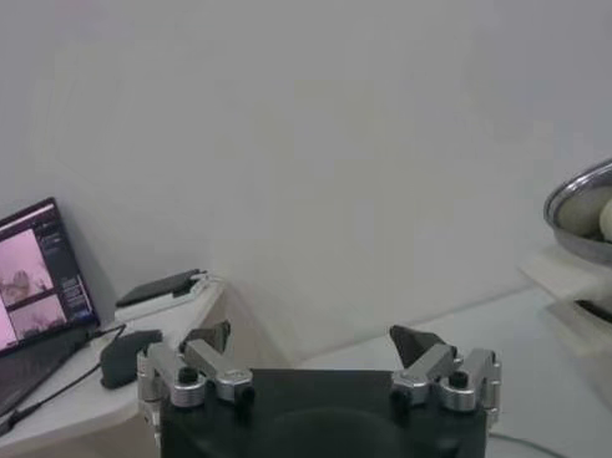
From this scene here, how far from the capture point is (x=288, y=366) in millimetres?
785

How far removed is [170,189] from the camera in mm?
720

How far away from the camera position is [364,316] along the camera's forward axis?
2.420 ft

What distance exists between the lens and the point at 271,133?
0.675 m

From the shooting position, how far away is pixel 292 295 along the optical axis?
74.4cm

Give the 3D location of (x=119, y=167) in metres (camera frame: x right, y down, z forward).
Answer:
(-0.334, -0.110, 0.721)

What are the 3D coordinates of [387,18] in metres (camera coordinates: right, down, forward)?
(0.120, -0.314, 0.612)

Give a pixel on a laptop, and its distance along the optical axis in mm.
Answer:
[3,280], 775 mm

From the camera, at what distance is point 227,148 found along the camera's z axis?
27.16 inches

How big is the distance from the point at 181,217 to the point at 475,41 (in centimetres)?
55.1

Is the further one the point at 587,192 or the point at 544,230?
the point at 544,230

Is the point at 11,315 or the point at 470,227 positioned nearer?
the point at 470,227

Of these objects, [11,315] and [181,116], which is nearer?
[181,116]

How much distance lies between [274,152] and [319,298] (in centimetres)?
26.9

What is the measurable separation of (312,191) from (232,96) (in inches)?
7.97

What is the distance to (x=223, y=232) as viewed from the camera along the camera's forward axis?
0.728 metres

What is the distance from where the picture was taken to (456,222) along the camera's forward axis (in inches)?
26.67

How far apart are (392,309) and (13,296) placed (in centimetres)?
72.2
